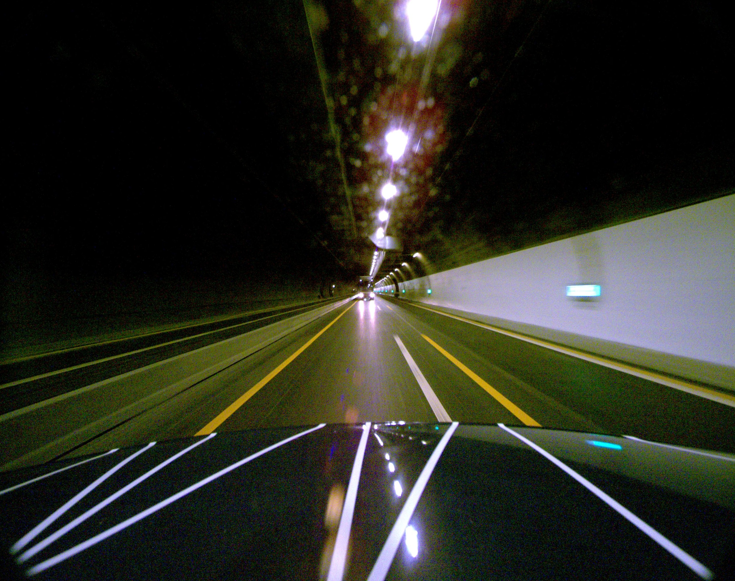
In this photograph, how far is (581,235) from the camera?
7474 mm

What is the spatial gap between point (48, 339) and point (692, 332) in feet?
55.0

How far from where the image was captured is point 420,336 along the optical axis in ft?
29.3

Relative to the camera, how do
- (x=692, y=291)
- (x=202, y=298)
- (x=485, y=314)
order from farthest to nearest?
(x=202, y=298) → (x=485, y=314) → (x=692, y=291)

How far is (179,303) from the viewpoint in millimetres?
13958

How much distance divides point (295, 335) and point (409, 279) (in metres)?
31.4

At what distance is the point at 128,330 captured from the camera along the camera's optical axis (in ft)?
35.4

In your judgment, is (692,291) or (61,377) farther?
(61,377)

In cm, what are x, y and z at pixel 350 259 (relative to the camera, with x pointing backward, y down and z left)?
(-5255, -693, 383)

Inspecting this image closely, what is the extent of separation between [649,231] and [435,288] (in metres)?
19.8

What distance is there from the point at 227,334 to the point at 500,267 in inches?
496

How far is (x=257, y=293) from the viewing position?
2379cm

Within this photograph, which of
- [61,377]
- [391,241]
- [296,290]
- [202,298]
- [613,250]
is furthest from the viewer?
[296,290]

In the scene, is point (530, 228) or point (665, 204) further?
point (530, 228)

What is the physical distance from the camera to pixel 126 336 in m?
10.0

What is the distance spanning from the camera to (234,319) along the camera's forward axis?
16.5m

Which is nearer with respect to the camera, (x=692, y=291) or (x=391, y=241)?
(x=692, y=291)

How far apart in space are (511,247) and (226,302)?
18.1 m

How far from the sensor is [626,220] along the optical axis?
6.12m

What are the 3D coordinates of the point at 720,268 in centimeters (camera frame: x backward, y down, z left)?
(-472, -46, -643)

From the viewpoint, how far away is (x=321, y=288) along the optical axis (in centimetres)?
5588

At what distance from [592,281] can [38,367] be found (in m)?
14.7

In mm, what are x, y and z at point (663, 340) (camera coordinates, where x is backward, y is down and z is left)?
(-5517, 1012, -6306)
